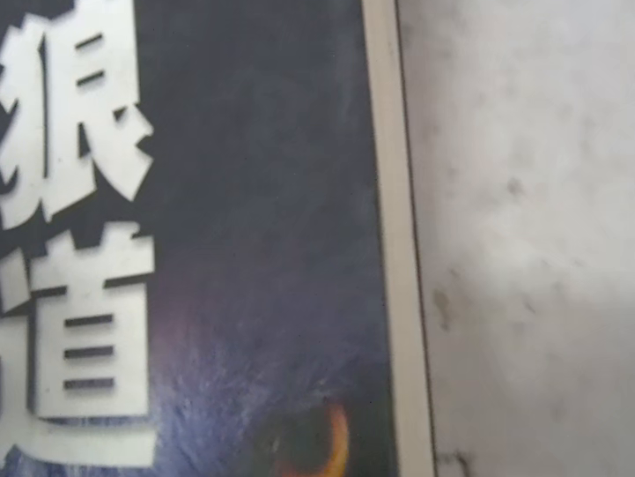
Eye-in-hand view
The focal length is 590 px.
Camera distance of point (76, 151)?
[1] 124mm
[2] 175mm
1
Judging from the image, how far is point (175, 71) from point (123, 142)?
17mm
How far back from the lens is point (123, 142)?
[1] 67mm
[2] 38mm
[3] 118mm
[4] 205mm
3
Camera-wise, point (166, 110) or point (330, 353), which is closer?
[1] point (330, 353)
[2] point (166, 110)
1
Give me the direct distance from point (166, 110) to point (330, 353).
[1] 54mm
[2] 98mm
1
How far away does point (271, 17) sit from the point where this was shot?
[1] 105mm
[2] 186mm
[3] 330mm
1
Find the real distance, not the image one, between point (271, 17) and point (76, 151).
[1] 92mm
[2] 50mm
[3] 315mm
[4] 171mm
2
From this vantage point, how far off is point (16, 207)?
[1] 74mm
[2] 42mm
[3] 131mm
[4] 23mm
3
